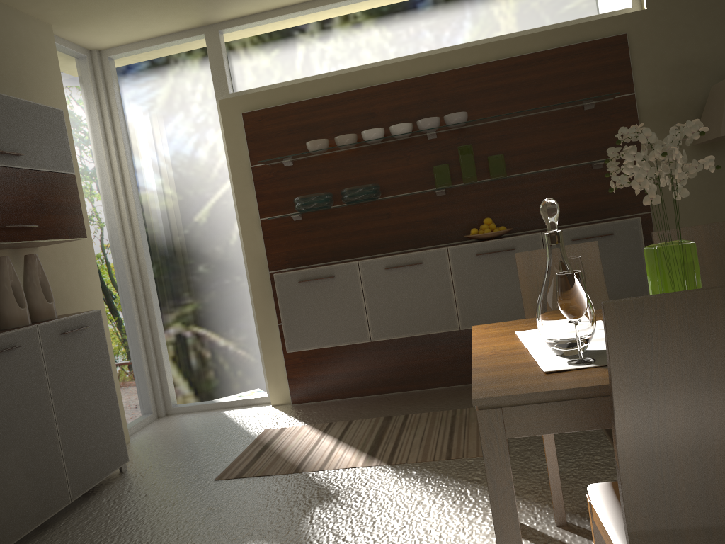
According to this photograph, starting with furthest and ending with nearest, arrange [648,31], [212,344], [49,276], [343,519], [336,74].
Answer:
[212,344], [336,74], [648,31], [49,276], [343,519]

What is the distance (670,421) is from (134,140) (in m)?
4.76

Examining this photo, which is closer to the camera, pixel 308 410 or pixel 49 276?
pixel 49 276

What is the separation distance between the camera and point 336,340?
438cm

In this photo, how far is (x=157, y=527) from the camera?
2972mm

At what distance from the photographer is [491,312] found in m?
4.19

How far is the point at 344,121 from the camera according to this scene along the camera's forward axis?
4591mm

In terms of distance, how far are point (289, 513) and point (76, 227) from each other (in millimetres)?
2127

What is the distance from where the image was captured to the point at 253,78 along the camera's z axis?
4842 millimetres

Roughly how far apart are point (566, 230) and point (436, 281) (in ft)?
2.95

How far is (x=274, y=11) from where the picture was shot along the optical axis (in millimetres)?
4753

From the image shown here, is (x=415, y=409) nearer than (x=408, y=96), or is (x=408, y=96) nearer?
(x=415, y=409)

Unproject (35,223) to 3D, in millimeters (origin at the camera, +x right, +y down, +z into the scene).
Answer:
(-1772, -262, 3397)

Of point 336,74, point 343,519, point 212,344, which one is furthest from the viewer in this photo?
point 212,344

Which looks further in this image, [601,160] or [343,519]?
[601,160]

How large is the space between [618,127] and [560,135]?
383mm

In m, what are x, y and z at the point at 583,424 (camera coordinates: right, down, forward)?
(0.50, 0.35, 1.42)

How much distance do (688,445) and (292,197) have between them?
3.81 meters

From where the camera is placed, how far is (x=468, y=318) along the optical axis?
422cm

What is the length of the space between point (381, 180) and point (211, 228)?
1.44 meters

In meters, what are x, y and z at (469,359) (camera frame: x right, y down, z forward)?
(0.78, 0.64, 4.58)

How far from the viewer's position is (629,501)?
122cm

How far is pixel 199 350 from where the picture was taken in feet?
16.8
